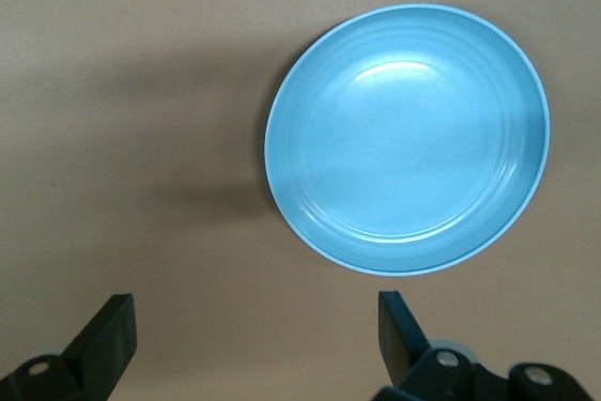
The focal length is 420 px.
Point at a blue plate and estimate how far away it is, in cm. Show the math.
Position in the image: (406, 132)
Edges: (305, 241), (508, 38)
Size in the image = √((508 − 305)² + (241 − 38)²) = 287 px
True size ≈ 19.5 cm
Distance = focal length × true size ÷ size in the image = 420 × 19.5 ÷ 287 = 28.5 cm
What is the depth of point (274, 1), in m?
0.285
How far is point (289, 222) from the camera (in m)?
0.300
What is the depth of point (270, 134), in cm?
28.6
